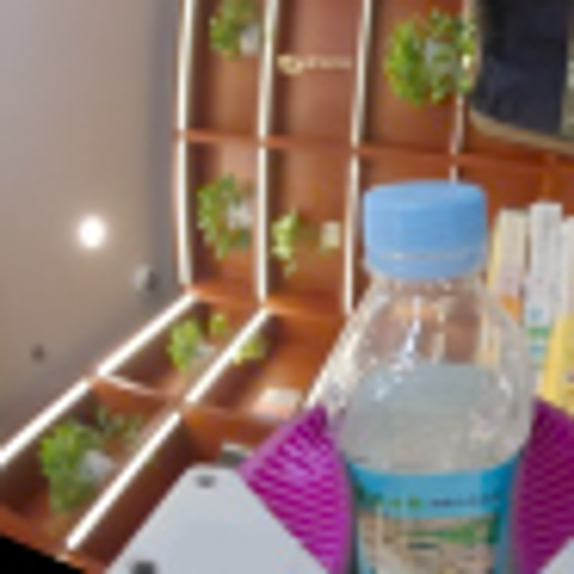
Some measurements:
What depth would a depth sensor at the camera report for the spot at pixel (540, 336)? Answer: 0.31 m
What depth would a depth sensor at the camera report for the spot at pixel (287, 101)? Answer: 2.45 m
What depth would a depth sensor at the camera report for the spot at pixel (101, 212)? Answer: 2.41 m
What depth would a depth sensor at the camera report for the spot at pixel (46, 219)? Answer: 2.10 m
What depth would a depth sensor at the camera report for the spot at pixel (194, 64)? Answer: 2.46 m
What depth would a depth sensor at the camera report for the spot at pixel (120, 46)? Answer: 2.23 m
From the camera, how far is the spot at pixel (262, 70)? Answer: 2.33 m
